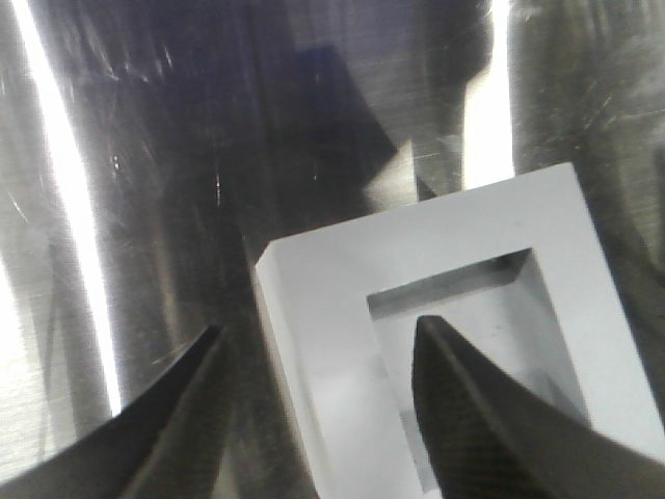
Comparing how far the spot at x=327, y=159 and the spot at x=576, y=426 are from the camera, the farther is the spot at x=327, y=159.
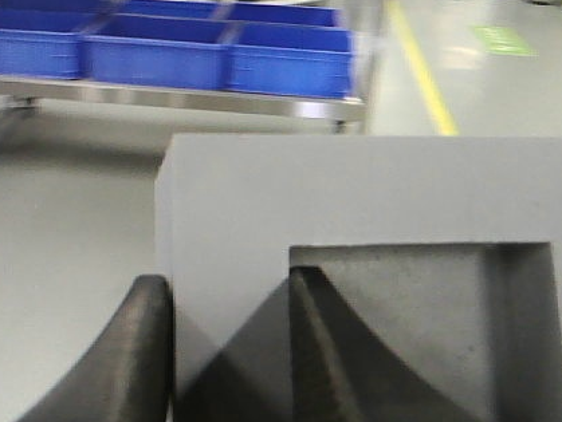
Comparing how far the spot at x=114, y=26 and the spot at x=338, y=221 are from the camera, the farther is the spot at x=114, y=26.
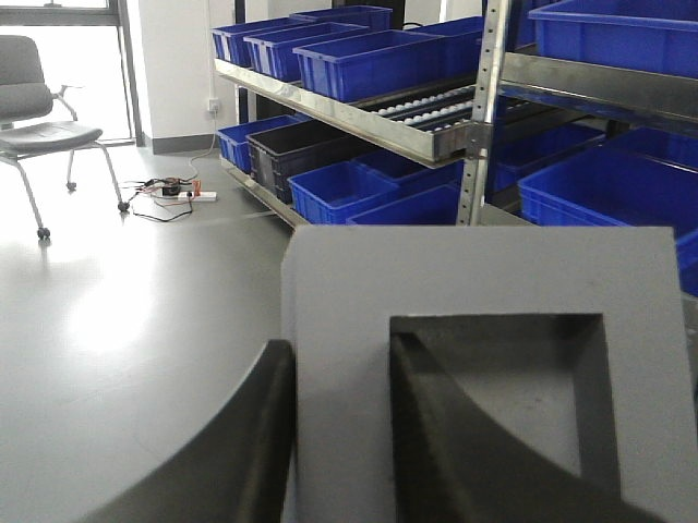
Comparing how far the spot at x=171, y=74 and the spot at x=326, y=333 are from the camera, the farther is the spot at x=171, y=74.
